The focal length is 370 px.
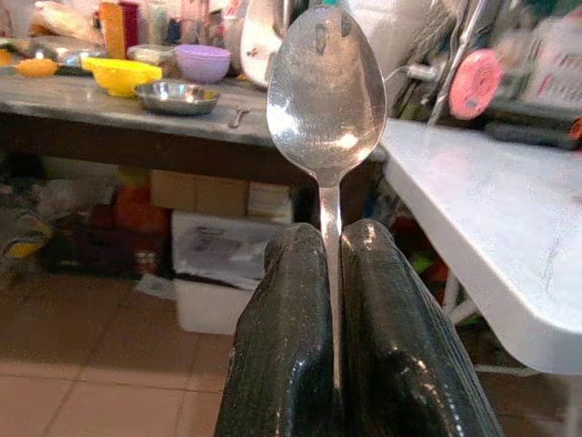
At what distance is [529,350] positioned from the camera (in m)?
0.28

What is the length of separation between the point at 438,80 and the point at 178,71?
686 millimetres

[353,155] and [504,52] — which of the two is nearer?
[353,155]

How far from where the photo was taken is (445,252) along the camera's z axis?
41.0cm

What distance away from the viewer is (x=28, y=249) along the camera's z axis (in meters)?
1.10

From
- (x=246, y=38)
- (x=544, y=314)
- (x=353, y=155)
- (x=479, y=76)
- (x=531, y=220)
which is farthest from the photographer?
(x=246, y=38)

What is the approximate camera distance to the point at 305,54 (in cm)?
12.6

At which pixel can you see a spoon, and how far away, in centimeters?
(325, 91), 12.4 centimeters

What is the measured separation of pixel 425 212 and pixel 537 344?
0.22 m

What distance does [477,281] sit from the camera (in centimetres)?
34.3

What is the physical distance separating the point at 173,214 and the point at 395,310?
3.960 ft

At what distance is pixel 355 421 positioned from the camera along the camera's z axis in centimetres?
6.5

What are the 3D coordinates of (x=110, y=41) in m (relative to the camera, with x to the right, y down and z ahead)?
(-0.456, -0.430, 0.926)

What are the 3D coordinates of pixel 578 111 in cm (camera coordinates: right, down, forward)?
(75.4, -26.2, 95.8)

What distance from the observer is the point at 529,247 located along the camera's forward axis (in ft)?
1.22

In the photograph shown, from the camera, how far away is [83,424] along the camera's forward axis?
2.810 feet

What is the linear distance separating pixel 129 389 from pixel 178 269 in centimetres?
32.6

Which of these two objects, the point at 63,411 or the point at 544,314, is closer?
the point at 544,314
